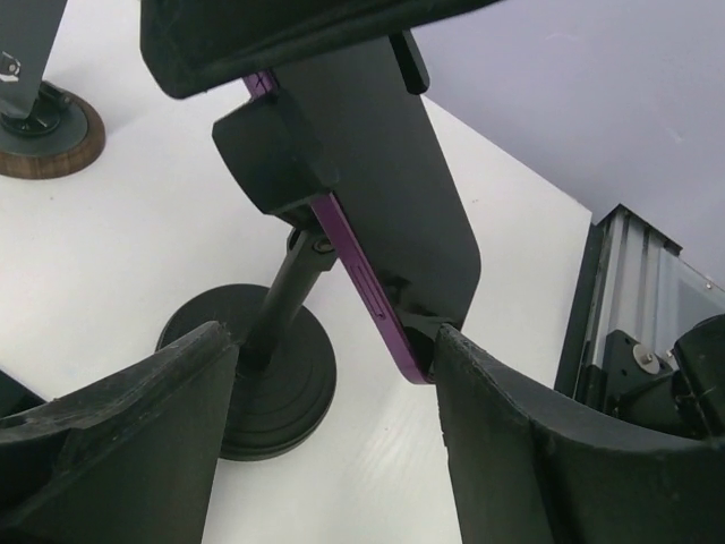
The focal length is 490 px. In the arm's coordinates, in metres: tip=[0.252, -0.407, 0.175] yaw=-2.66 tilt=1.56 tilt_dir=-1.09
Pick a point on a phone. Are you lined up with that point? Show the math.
Phone: at (391, 215)
Spot straight below the gripper: (330, 332)
Error right in the picture ≈ 0.006 m
Error up in the picture ≈ 0.020 m
Picture right, in the arm's axes = (cos(yaw), sin(yaw)) = (cos(-2.66), sin(-2.66)) = (-0.886, -0.463)
Picture up, in the arm's axes = (-sin(yaw), cos(yaw)) = (0.463, -0.886)
Move = error right × picture right + error up × picture up = 0.006 × (-0.886, -0.463) + 0.020 × (0.463, -0.886) = (0.004, -0.020) m
Goal = tip + move = (0.252, -0.407) + (0.004, -0.020) = (0.256, -0.427) m
Length of the move = √(0.004² + (-0.020)²) = 0.02040 m
Lined up (within 0.02 m)? 0.02040 ≥ 0.02, so no
